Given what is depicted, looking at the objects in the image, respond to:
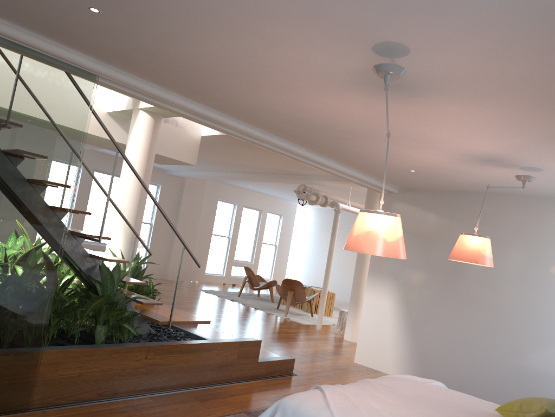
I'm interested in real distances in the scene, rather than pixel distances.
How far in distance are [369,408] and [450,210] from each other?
378 cm

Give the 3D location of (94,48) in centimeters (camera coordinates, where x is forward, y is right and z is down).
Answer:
(297, -113, -99)

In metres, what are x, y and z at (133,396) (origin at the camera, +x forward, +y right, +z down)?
(3.73, -1.12, 1.46)

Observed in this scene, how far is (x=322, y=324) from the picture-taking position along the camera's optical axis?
9158mm

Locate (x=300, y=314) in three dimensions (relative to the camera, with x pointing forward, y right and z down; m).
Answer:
(9.96, 0.48, 2.20)

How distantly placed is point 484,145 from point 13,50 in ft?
10.8

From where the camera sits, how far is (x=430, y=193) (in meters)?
6.04

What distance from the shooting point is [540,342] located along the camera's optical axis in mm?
4972

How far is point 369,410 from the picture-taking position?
2.54 meters

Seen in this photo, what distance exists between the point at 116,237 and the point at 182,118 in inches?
84.6

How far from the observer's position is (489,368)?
525 cm

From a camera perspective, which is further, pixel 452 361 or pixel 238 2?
pixel 452 361

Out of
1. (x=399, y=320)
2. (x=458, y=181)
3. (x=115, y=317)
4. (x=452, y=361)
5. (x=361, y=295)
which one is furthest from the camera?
(x=361, y=295)

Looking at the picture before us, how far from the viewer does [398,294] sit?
240 inches

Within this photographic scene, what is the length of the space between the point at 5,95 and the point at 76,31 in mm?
619

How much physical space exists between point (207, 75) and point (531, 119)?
2019mm

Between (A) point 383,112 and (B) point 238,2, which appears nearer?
(B) point 238,2

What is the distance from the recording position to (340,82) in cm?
283

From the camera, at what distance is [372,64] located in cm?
249

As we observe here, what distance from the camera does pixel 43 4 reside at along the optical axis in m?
2.44

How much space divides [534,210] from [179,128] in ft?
14.8

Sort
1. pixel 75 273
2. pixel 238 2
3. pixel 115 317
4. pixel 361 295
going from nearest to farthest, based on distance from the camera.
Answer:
pixel 238 2
pixel 115 317
pixel 75 273
pixel 361 295

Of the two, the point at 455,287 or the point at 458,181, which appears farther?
the point at 455,287
